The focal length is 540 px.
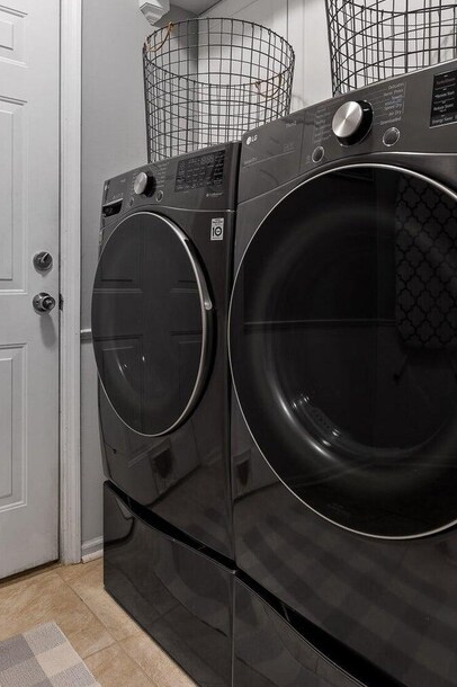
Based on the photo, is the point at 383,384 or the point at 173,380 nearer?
the point at 383,384

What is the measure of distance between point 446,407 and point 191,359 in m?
0.62

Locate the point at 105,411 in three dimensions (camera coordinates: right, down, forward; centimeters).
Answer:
(-37, 20, 166)

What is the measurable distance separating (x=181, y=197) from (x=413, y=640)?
0.97 m

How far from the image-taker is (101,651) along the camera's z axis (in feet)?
4.98

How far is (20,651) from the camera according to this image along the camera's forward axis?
5.00 feet

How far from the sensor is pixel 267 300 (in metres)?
1.00

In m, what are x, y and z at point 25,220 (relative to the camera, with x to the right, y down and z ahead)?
(-0.66, -0.41, 1.75)

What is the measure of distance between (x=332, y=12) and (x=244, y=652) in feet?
5.10

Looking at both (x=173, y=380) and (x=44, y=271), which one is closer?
(x=173, y=380)

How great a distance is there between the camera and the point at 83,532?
1.97 metres

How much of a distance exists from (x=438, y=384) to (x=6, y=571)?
1.62 meters

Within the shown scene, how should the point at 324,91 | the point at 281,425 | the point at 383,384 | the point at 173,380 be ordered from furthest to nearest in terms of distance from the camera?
the point at 324,91, the point at 173,380, the point at 281,425, the point at 383,384

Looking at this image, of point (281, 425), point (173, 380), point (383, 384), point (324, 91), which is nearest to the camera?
point (383, 384)

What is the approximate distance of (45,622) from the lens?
1.65m

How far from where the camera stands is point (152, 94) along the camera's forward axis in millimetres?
1909

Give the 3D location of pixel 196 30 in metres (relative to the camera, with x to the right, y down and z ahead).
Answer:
(-0.13, -1.24, 2.03)

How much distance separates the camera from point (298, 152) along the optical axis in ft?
3.09

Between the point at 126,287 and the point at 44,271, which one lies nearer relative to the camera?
the point at 126,287

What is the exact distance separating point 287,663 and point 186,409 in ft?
1.71

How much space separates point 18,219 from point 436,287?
56.3 inches

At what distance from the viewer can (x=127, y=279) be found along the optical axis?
1.47 m

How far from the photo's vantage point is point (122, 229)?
1.49 m
